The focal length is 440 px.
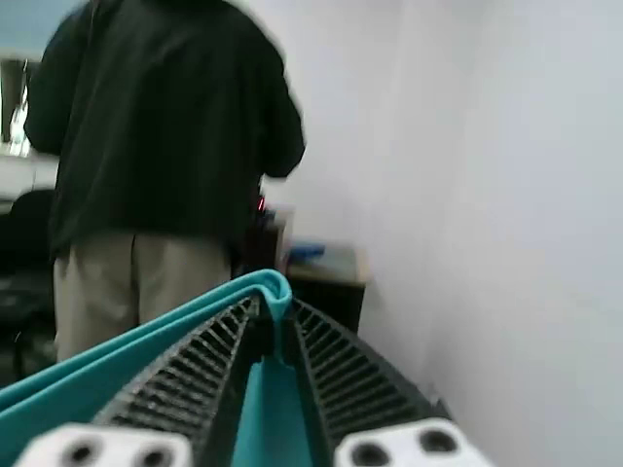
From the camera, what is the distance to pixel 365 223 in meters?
1.557

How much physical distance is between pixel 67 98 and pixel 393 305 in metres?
1.131

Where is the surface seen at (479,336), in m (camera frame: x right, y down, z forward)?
(0.426, 0.268, 1.090)

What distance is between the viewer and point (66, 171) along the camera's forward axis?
728 mm

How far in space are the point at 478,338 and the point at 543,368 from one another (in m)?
0.250

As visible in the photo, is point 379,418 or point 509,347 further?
point 509,347

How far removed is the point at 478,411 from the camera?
3.475 feet

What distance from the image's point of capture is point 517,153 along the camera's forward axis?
101.3cm

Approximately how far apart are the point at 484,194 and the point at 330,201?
22.28 inches

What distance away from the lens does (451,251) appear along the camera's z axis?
1.298 metres

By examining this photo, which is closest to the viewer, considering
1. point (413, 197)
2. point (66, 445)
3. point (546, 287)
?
point (66, 445)

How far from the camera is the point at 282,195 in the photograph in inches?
62.39

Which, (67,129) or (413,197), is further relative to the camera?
(413,197)

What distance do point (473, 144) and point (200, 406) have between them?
1.262 meters

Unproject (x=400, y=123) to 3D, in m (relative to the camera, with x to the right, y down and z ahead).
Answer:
(0.306, -0.337, 1.431)

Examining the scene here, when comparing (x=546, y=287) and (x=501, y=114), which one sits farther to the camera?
(x=501, y=114)

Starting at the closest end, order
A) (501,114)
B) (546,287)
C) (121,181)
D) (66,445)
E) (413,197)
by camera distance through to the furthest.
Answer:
(66,445) → (121,181) → (546,287) → (501,114) → (413,197)

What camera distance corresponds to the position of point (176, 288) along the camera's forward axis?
763 millimetres

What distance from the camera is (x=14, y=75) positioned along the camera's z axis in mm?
1832

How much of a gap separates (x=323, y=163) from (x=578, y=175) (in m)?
0.872

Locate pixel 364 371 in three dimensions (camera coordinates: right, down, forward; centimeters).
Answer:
(1.3, 3.1, 9.5)

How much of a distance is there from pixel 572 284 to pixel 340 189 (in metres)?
0.874

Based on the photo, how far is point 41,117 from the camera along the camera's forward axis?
0.772m
